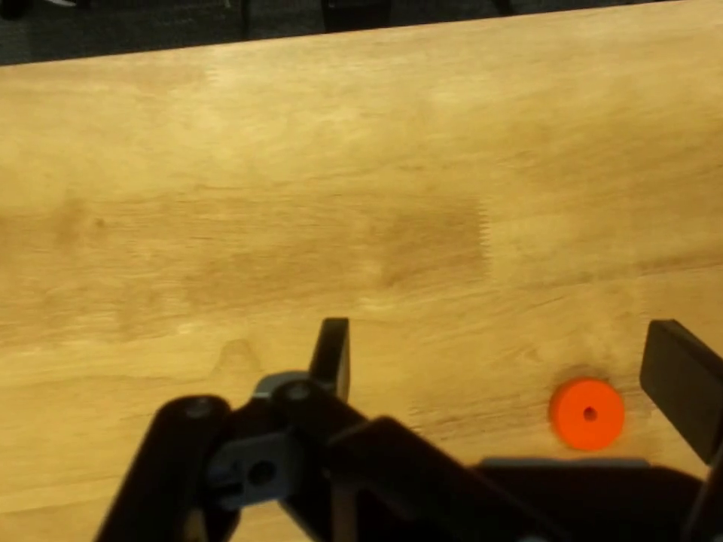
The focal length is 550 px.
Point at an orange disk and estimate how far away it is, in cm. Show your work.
Location: (586, 411)
Endpoints: (549, 414), (624, 414)
Apparent size = 624 − 549 = 75 px
Actual size ≈ 4.0 cm
Depth = focal length × actual size / apparent size = 550 × 4.0 / 75 = 29.3 cm
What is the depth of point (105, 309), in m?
0.289
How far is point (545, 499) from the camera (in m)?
0.085
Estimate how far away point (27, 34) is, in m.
1.091
